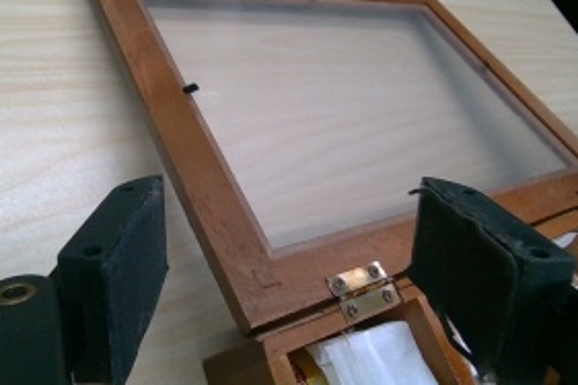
How far back from the lens is the brass hinge located at 363,289 in mm? No need to be exact. -> Approximately 145 millimeters.
In this picture, how far from the camera is the lid located at 328,95 in mm? No need to be exact. -> That's 262 millimeters.
Please work out how wide the brass hinge located at 363,289 is. Use mm. No need to be exact. -> Best guess: 16 millimeters.
